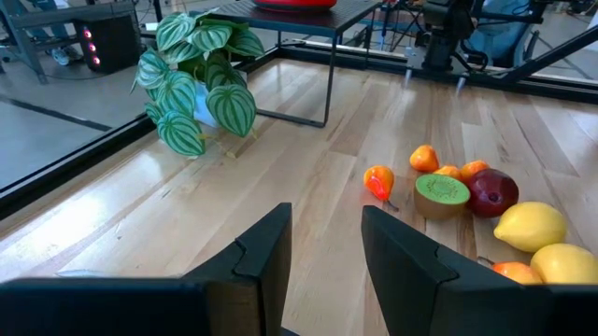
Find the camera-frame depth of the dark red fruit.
around 28.6 cm
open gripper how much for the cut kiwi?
around 4.9 cm
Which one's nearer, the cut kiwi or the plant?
the cut kiwi
